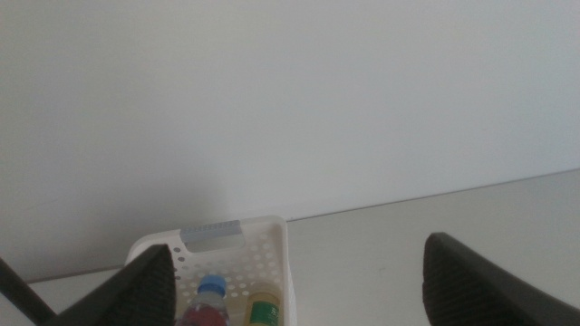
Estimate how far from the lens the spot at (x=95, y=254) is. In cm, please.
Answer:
Approximately 70.1 cm
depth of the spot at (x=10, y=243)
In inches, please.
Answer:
Approximately 26.5 in
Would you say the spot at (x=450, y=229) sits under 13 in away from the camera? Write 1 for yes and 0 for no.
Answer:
0
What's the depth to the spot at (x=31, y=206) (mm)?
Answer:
Approximately 624 mm
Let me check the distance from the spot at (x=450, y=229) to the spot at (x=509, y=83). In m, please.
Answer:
Approximately 0.216 m
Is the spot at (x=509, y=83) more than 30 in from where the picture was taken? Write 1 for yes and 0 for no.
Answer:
0
